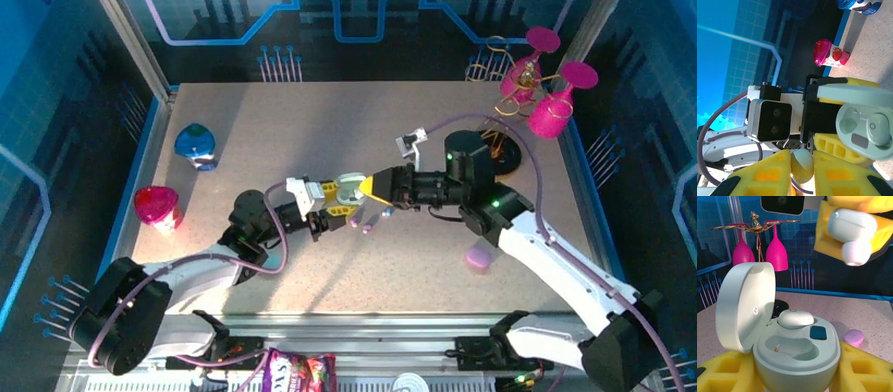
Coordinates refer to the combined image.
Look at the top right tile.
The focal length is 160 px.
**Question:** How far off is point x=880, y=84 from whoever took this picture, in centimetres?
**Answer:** 41.3

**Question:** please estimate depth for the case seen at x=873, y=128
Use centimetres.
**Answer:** 10.8

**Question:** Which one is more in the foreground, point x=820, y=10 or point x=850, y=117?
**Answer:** point x=850, y=117

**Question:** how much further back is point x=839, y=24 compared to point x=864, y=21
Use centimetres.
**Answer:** 16.5

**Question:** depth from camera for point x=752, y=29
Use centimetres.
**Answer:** 62.5

